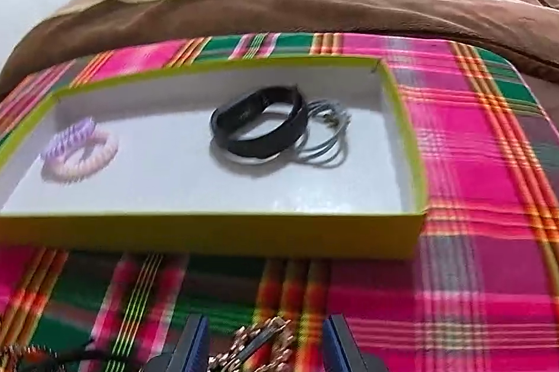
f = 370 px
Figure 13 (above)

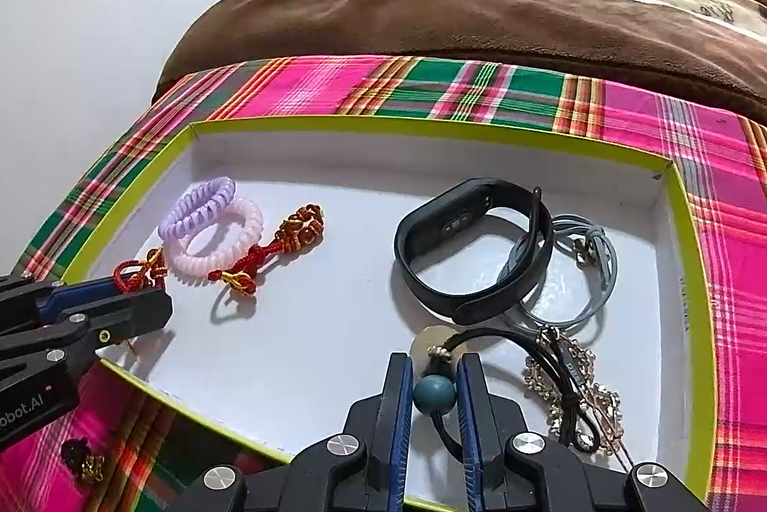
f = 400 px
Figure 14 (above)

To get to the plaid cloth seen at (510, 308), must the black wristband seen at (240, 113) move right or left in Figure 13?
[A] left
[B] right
B
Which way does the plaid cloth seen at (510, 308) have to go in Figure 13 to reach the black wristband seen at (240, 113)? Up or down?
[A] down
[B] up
B
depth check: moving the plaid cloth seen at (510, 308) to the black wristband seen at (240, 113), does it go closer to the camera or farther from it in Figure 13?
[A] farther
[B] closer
A
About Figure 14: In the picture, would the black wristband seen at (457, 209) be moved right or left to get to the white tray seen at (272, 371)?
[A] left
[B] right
A
